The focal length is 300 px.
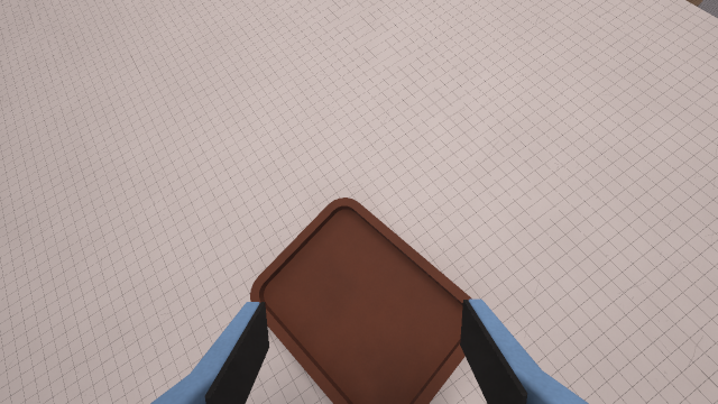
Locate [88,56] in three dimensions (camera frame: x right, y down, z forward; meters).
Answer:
(-0.271, -0.145, 0.296)

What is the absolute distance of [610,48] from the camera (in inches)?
9.06

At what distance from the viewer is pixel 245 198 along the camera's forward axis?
0.222 m

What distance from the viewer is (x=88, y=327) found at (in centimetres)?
20.3

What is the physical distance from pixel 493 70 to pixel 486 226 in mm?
130

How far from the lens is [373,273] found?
0.624 ft

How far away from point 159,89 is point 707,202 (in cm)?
42.1

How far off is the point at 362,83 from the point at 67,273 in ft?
0.875

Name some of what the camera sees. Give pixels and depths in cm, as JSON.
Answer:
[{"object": "tray", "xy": [362, 310], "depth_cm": 18.3}]

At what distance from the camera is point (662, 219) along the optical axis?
184mm

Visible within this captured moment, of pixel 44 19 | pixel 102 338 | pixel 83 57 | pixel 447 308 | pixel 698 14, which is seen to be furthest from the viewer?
pixel 44 19

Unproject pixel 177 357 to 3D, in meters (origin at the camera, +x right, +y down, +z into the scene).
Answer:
(-0.116, 0.100, 0.189)

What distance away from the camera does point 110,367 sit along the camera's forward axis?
19.2 centimetres

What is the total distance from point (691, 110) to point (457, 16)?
18.4 cm

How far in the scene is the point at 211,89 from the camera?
263mm

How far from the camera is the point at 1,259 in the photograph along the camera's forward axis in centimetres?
22.8

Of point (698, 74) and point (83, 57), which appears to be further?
point (83, 57)
